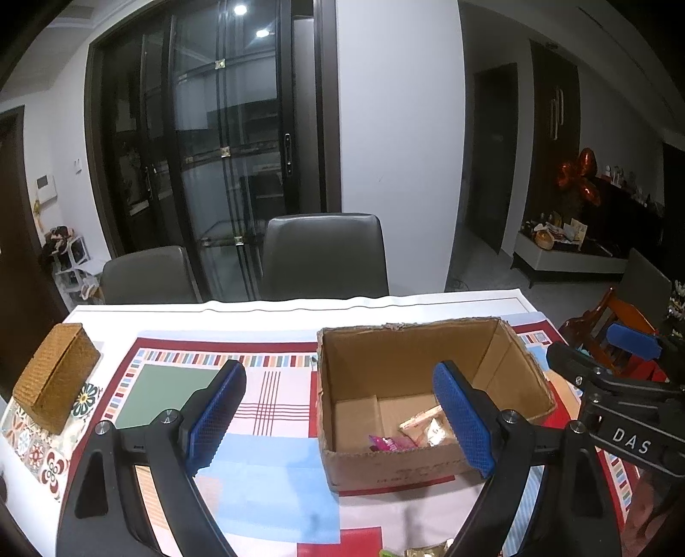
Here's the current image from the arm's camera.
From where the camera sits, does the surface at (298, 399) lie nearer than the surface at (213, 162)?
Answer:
yep
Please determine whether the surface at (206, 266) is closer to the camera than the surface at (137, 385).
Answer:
nope
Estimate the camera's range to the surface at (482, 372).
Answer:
about 329mm
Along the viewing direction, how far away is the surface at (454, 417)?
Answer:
about 86mm
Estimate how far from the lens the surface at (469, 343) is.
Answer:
about 309mm
